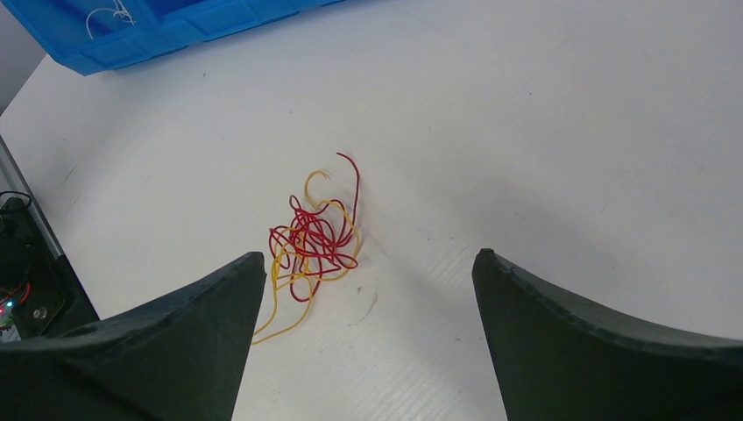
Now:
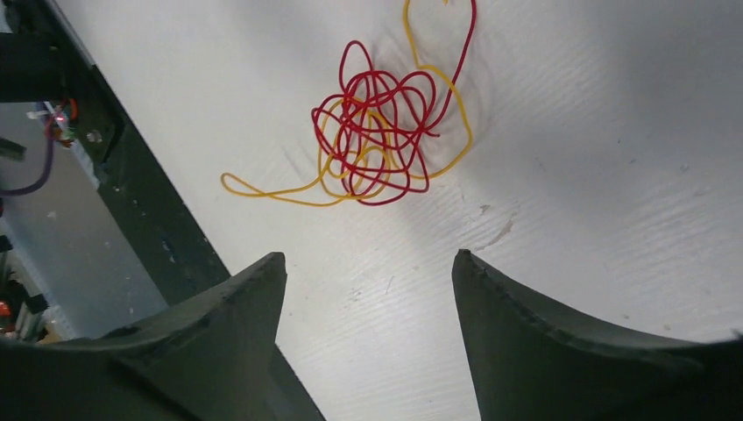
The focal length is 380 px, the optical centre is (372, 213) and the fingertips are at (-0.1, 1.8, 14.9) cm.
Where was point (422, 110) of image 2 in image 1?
[331, 234]
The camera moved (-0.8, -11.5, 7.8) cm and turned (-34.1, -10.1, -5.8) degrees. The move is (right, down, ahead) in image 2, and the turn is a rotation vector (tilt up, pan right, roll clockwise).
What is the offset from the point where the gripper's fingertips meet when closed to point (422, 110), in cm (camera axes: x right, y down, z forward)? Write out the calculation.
Match in image 1: (331, 234)
Lens distortion: small
Without the rotation = (331, 234) rotated by (34.1, 10.1, 5.8) degrees = (410, -16)
Shift in y = -16 − 110 = -126 px
Pixels from centre = -16 − 213 = -229 px
Depth = (focal length × move down − pixels from centre × move ahead) / shift = (380 × (-11.5) − (-229) × 7.8) / (-126) = (-4370 − (-1786.2)) / (-126) = -2583.8 / (-126) = 20.5 cm
Right of the camera = (x − centre x) × depth / focal length = (422 − 372) × 20.5 / 380 = 2.7 cm
Down from the camera = (y − centre y) × depth / focal length = (110 − 213) × 20.5 / 380 = -5.6 cm
Offset = (right, down, depth) − fingertips = (2.7, -5.6, 20.5) − (-0.1, 1.8, 14.9) = (2.8, -7.4, 5.6) cm
Between the fingers? no
